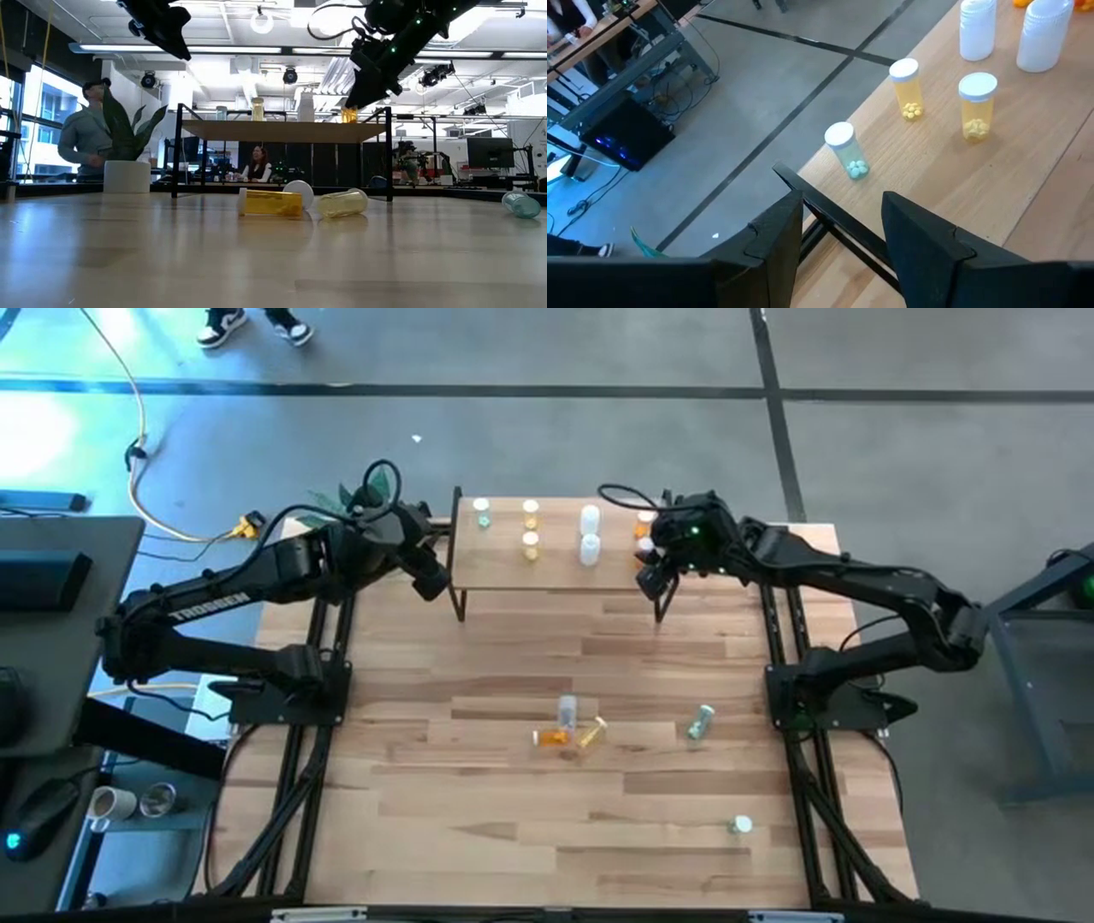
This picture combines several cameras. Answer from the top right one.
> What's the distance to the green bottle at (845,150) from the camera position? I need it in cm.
24.1 cm
